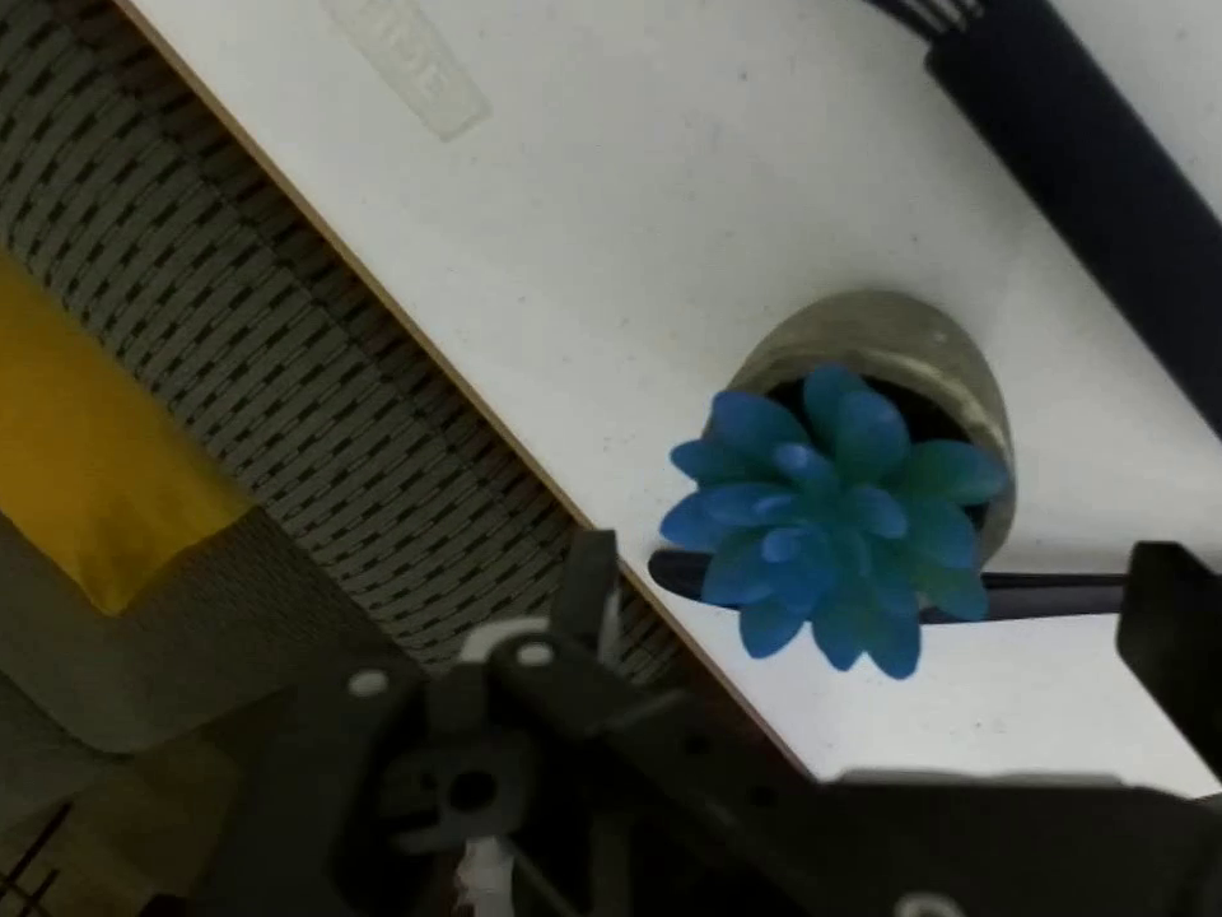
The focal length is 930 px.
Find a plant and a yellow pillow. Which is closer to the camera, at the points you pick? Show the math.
Plant: at (840, 510), depth ≈ 16.7 cm
Yellow pillow: at (29, 395), depth ≈ 45.8 cm
Comparison: 16.7 < 45.8
Closer: plant
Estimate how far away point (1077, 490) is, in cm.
22.6
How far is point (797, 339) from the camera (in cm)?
18.7
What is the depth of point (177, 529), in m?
0.51
